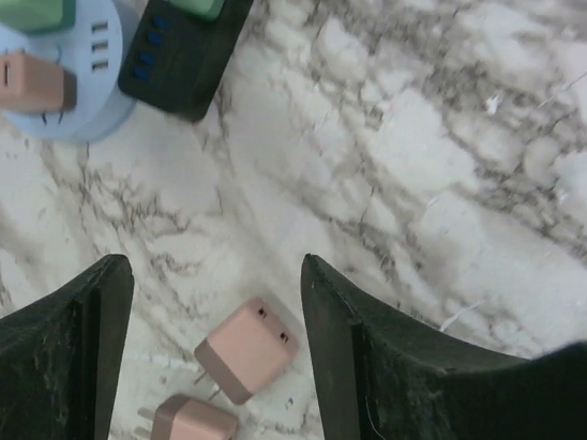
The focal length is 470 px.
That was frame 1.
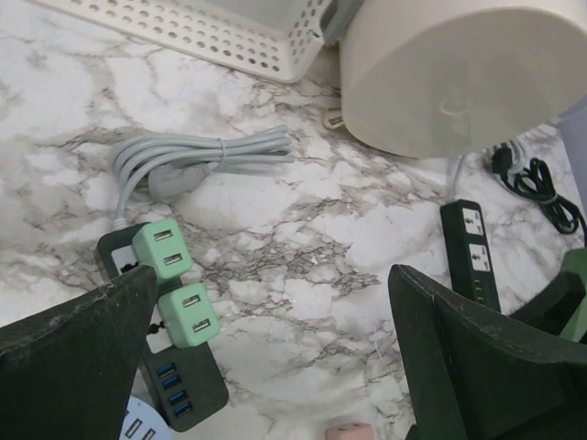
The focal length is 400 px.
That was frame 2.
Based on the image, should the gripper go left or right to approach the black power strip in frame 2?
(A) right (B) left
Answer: A
